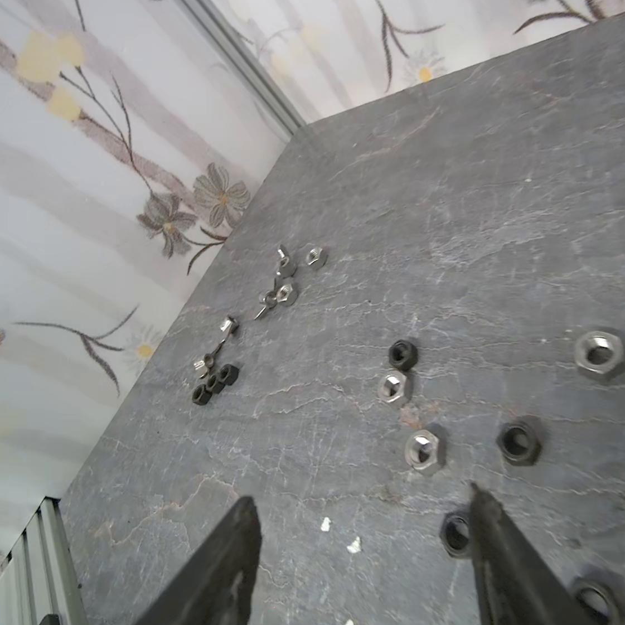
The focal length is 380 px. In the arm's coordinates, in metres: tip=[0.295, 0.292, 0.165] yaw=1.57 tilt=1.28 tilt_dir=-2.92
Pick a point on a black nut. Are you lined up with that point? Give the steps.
Black nut: pixel (457, 534)
Spot straight below the gripper: (541, 589)
Error right in the image: about -0.037 m
Error up in the image: about 0.026 m
Image right, in the arm's axes = (cos(yaw), sin(yaw)) = (cos(1.57), sin(1.57)) = (0.001, 1.000)
Image up, in the arm's axes = (-sin(yaw), cos(yaw)) = (-1.000, 0.001)
Move = error right * image right + error up * image up = -0.037 * (0.001, 1.000) + 0.026 * (-1.000, 0.001) = (-0.026, -0.037) m
New position = tip + move = (0.295, 0.292) + (-0.026, -0.037) = (0.269, 0.255) m
Length of the move = sqrt((-0.026)^2 + (-0.037)^2) = 0.045 m
Lined up (within 0.02 m)? 0.045 >= 0.02, so no
